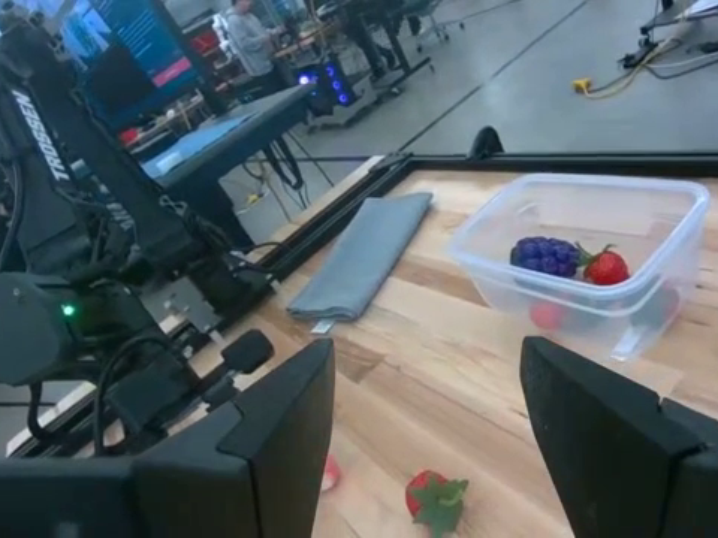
Up or down, and how much, to bring the fingers in line with the strawberry at column 433, row 492 in the wrist camera picture? (Unit: centimeters)
19 cm down
Camera view: the strawberry at column 433, row 492 left or right of the gripper?
right
Quick check: fingertips to the strawberry at column 433, row 492, along the approach axis, how far? (Unit: centimeters)
~15 cm
